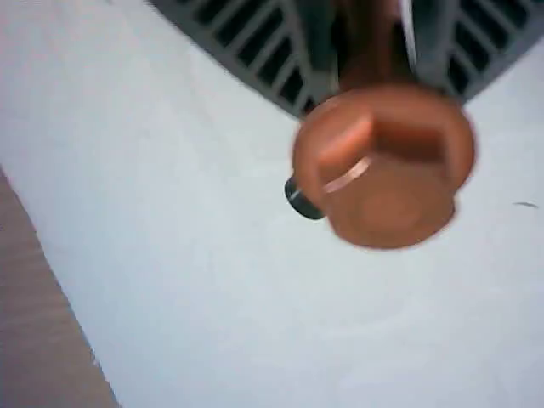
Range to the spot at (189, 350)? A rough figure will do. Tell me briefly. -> The spot at (189, 350) sits about 23cm away.
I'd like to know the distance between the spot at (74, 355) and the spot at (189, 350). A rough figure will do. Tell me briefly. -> That's roughly 6cm.
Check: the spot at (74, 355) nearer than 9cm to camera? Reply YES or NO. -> NO
